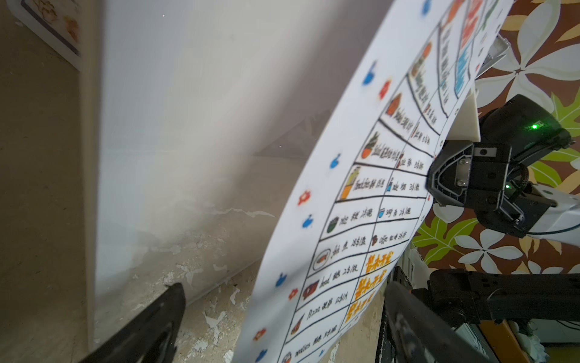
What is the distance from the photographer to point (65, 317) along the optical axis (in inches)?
5.88

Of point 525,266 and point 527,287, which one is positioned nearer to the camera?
point 527,287

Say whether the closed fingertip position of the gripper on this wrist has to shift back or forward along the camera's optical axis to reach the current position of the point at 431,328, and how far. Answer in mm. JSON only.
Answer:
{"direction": "back", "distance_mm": 27}

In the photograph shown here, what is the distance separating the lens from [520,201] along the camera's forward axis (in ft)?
0.869

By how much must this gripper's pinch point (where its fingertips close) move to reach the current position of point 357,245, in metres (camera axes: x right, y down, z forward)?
(0.041, -0.014, 0.026)

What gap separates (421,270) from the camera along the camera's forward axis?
66.3 centimetres

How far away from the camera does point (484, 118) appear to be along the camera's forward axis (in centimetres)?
26.5

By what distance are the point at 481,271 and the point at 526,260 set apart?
107 mm

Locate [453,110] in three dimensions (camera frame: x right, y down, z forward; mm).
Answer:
(123, -48, 152)

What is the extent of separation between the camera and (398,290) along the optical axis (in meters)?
0.088

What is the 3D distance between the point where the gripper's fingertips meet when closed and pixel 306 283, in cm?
0.9

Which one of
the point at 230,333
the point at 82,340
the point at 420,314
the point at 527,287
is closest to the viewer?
the point at 420,314

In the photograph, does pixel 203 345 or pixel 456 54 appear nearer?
pixel 456 54

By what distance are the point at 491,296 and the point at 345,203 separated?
453mm

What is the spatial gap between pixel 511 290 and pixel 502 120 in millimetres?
288

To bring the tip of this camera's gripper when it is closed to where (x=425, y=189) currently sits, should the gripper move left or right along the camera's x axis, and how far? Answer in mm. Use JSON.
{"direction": "right", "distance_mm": 125}

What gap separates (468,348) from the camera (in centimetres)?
6.1

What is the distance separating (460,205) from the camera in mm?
219

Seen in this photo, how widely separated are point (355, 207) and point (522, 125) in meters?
0.286

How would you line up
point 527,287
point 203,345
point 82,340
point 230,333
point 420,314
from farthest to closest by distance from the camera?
1. point 527,287
2. point 230,333
3. point 203,345
4. point 82,340
5. point 420,314

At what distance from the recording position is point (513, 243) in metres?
0.570

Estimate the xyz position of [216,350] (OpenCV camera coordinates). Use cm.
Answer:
(-7.2, 16.0, 20.3)

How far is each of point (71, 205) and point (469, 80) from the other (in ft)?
1.105

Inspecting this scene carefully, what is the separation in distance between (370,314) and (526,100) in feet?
1.264

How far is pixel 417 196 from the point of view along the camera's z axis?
17.3cm

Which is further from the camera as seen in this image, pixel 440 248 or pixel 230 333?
pixel 440 248

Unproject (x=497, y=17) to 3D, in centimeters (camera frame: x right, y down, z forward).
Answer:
(12.6, -9.2, 12.2)
